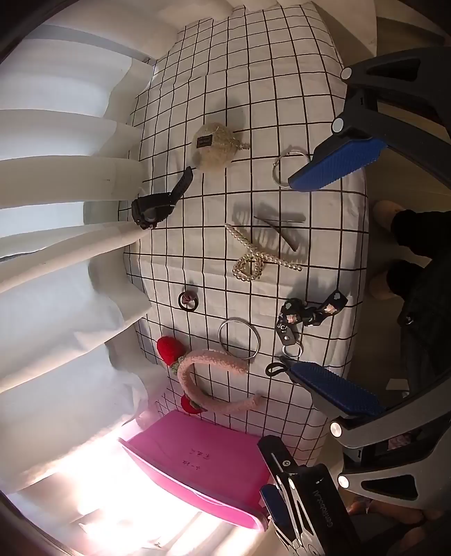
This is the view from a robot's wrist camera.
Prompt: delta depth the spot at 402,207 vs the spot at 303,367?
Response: 24.3 inches

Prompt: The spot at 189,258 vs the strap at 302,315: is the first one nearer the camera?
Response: no

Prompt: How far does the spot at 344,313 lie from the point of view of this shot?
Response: 9.8 inches

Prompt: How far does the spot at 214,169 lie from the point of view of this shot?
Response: 10.4 inches

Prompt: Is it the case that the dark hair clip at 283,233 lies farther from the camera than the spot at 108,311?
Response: no

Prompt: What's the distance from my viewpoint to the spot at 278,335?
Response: 11.4 inches

